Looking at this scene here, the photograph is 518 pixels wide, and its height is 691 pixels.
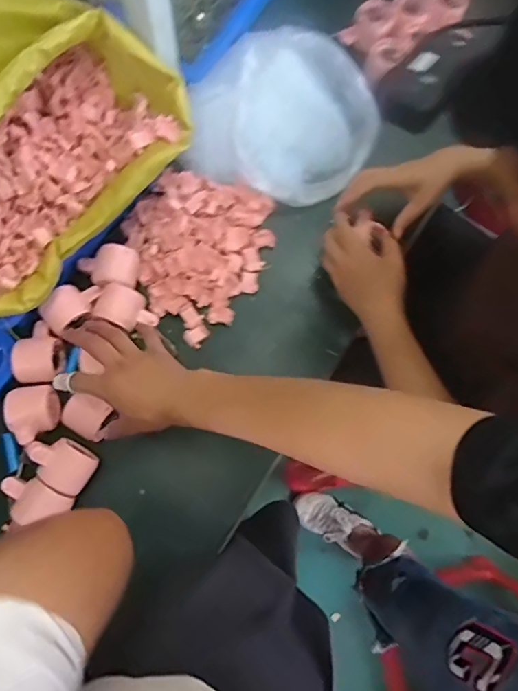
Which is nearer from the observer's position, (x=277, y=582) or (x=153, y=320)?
(x=277, y=582)

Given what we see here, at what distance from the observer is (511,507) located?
28.4cm

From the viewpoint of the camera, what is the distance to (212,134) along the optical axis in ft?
2.233

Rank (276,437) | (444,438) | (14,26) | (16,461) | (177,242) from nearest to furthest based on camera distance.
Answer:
(444,438) → (276,437) → (14,26) → (16,461) → (177,242)

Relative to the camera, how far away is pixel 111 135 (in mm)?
663

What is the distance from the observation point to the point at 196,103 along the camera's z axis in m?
0.675

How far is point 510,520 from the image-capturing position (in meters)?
0.286

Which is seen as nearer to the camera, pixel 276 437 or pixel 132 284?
pixel 276 437

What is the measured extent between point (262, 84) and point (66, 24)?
25.4cm

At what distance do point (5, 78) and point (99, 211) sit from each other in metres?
0.168

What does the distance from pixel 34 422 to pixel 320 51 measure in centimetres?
60.9

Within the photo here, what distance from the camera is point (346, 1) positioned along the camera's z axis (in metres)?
0.895

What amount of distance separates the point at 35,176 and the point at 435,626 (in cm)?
76.5

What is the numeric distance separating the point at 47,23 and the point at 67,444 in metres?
0.491

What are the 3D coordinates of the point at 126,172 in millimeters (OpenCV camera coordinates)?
(-168, -221, 628)

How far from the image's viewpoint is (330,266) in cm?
63.6

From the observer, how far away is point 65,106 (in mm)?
641

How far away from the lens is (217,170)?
28.01 inches

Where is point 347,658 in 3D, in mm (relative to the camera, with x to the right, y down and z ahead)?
(209, 741, 1195)

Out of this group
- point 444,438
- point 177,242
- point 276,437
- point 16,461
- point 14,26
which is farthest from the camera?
point 177,242

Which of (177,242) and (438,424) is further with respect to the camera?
(177,242)

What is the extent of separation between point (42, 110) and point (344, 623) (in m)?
1.248

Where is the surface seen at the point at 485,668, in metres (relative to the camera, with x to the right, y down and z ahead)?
(0.251, 0.359, 0.564)
